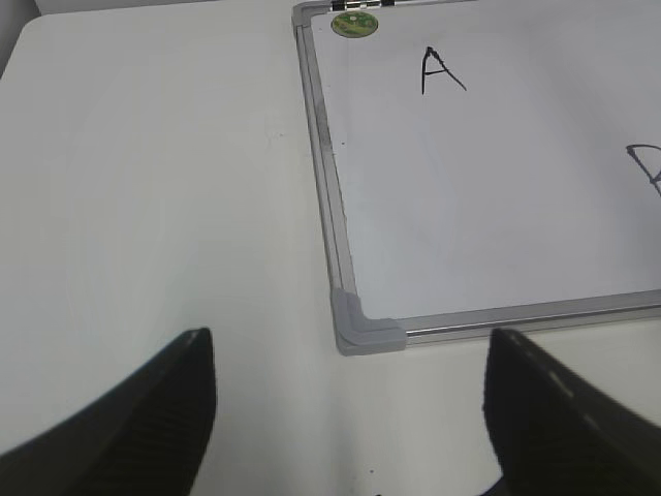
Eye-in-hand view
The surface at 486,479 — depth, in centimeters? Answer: 31.4 centimeters
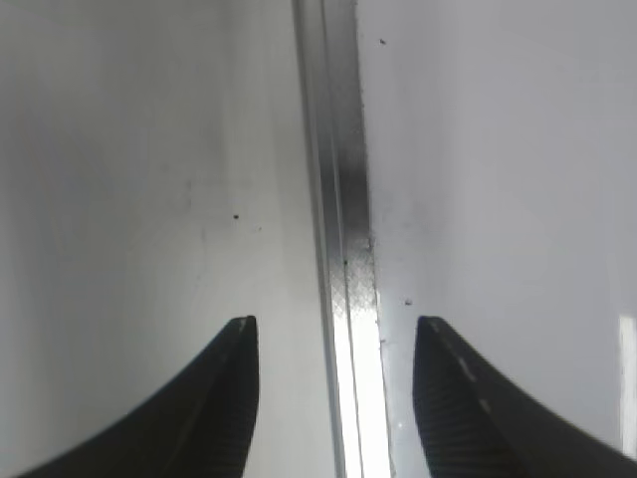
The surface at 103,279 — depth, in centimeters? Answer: 17.6 centimeters
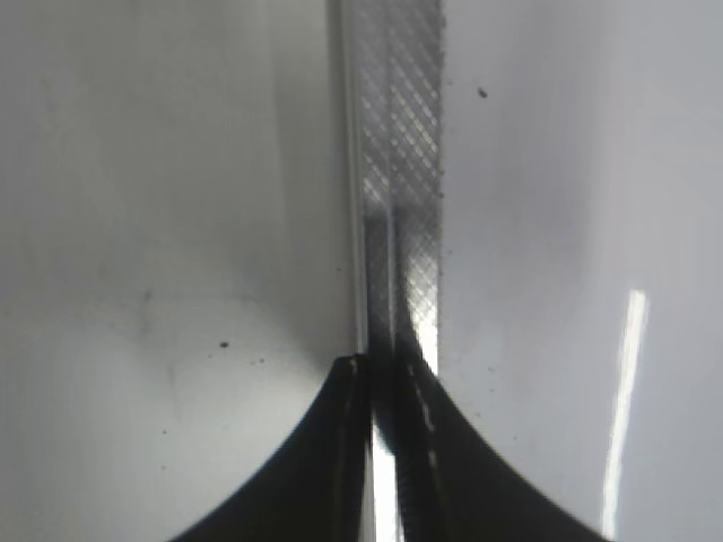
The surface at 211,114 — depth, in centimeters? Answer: 11.1 centimeters
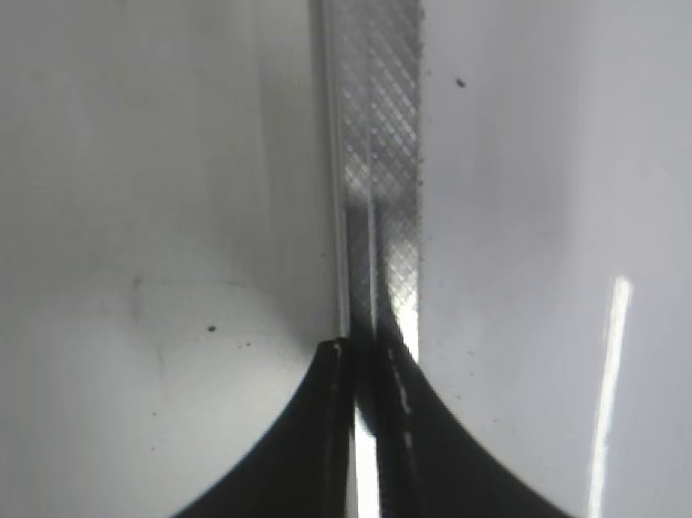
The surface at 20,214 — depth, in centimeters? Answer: 11.3 centimeters
